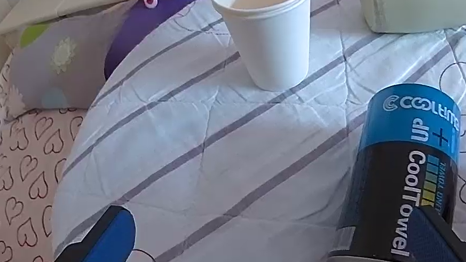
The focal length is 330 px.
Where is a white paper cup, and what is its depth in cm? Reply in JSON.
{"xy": [259, 21], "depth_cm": 20.7}
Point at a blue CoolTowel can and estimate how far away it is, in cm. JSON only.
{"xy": [404, 168], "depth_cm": 15.3}
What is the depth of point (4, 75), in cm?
107.7
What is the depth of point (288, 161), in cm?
23.3
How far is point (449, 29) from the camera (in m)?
0.292
